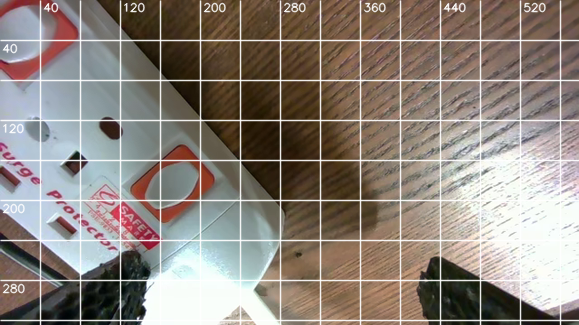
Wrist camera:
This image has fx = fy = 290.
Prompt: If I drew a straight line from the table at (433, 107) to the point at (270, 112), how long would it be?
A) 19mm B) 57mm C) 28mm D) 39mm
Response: B)

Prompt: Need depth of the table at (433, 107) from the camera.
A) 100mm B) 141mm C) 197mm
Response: A)

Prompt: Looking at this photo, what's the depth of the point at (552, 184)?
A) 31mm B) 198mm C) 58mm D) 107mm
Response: D)

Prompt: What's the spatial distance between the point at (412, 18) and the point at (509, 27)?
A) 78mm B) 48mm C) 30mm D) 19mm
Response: C)

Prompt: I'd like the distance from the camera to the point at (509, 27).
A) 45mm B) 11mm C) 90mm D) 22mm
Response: C)

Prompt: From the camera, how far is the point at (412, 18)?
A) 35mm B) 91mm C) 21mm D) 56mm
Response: B)

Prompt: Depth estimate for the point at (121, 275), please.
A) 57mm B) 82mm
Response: B)

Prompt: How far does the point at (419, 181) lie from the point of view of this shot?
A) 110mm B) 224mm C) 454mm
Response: A)

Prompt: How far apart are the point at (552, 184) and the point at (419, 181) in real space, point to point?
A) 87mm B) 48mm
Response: B)

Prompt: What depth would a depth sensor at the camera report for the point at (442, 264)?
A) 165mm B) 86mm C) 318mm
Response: B)

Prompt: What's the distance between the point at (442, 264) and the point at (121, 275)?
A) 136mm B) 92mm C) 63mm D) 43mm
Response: B)

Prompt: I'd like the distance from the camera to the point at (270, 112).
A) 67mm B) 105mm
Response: B)

